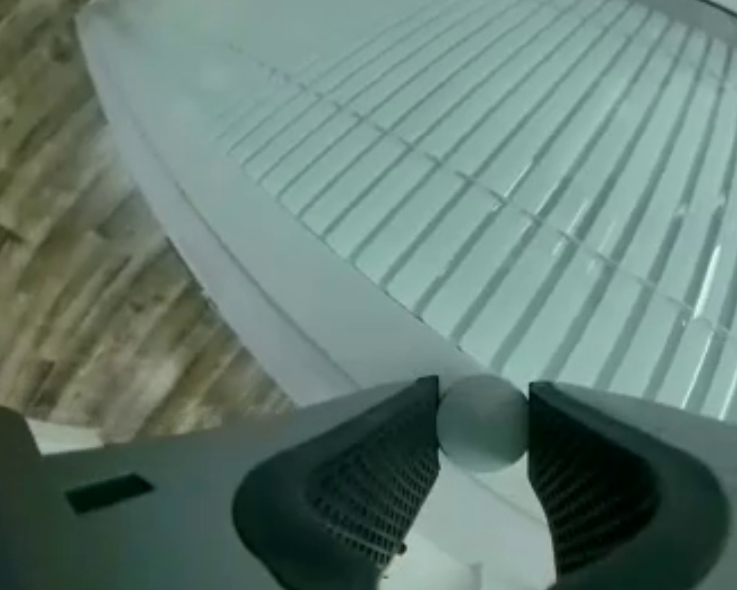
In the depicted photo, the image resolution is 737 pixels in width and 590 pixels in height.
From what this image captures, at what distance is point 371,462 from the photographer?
84 millimetres

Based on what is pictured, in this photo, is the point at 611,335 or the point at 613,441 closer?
the point at 613,441

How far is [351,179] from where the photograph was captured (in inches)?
7.75

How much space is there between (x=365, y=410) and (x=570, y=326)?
0.098 meters

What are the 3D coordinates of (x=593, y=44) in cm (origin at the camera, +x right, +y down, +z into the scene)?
(17.0, -19.8, 18.1)

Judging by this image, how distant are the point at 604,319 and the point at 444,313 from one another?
74 millimetres

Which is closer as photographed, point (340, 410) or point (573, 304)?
point (340, 410)

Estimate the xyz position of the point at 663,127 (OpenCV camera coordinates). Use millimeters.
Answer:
(186, -103, 146)

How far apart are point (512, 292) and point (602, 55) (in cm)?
21.3

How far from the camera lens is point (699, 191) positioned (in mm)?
129

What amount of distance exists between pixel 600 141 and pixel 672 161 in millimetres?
49

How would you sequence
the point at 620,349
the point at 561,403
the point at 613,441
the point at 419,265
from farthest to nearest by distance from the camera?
the point at 419,265, the point at 620,349, the point at 561,403, the point at 613,441

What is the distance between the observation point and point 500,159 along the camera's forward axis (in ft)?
0.575

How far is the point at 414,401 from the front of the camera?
4.04 inches

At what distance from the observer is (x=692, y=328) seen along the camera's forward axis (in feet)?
0.375

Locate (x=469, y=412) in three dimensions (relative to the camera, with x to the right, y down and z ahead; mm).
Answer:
(32, 41, 114)

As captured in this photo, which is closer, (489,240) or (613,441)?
(613,441)

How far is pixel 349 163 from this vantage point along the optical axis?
0.202 metres

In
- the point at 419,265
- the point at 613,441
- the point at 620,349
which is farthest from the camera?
the point at 419,265

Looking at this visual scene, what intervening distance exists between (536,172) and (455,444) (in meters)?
0.145

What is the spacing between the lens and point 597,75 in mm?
172

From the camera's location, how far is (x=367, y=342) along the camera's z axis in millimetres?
146

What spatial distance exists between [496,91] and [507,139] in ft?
0.153
